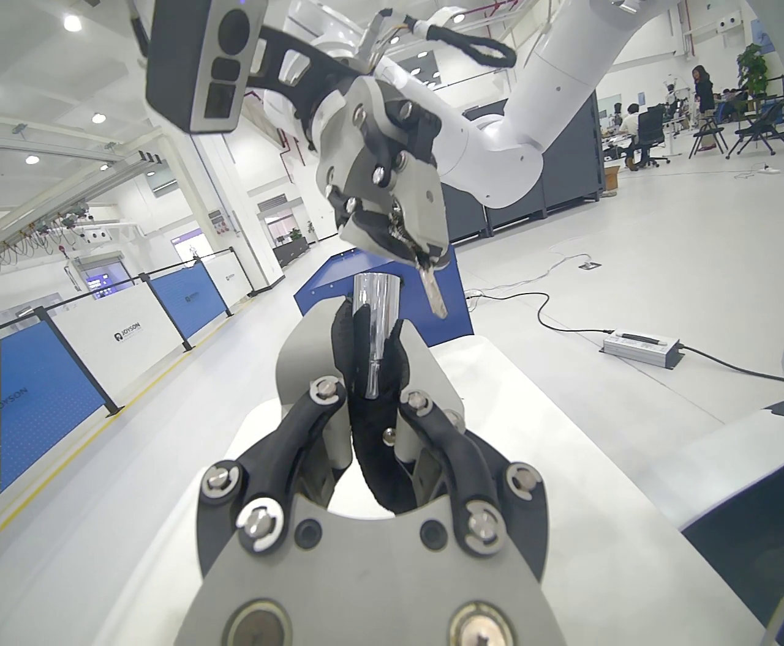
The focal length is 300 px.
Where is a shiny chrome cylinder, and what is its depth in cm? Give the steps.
Pixel: (376, 290)
Opposite edges: (373, 398), (377, 273)
Span in pixels = √((377 - 373)² + (398 - 273)²) = 125 px
True span ≈ 5.0 cm
Depth = focal length × true span / span in pixels = 300 × 5.0 / 125 = 12.0 cm
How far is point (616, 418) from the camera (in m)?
1.037
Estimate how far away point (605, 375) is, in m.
1.248
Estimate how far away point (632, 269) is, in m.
2.010
